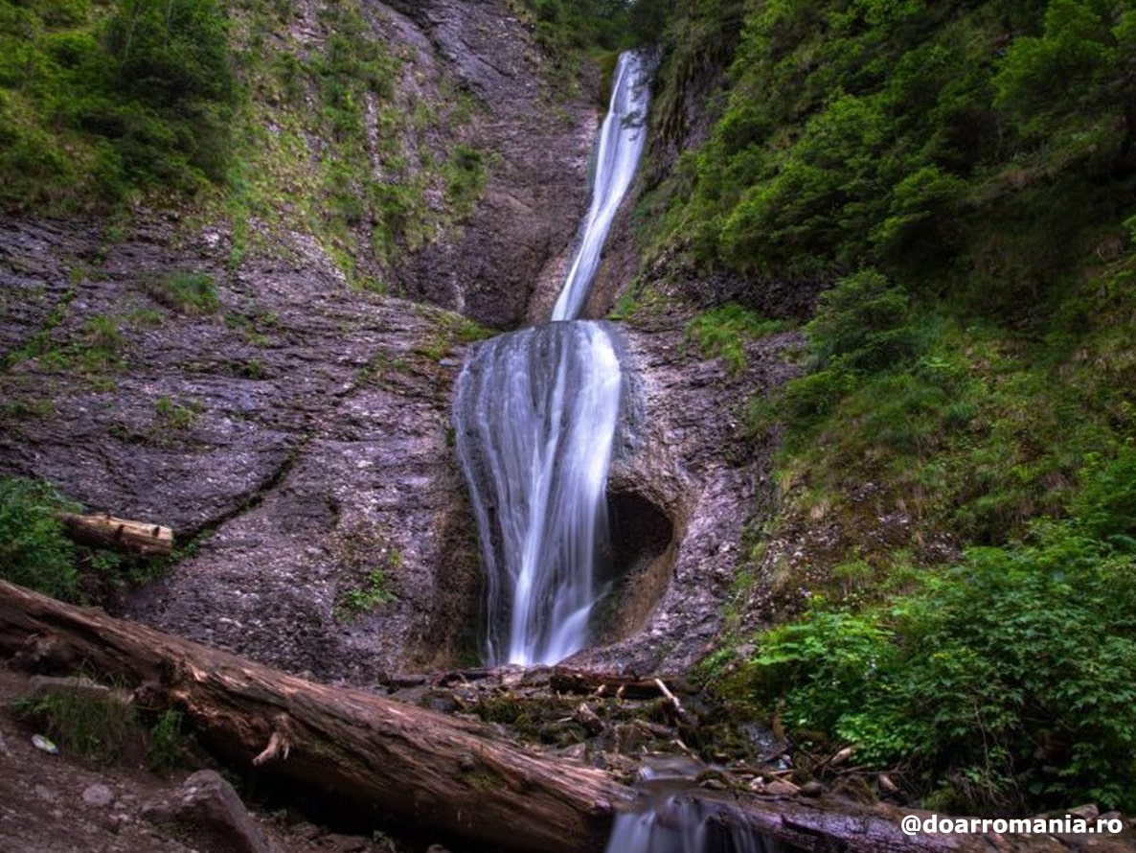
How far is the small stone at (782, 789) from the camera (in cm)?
518.0
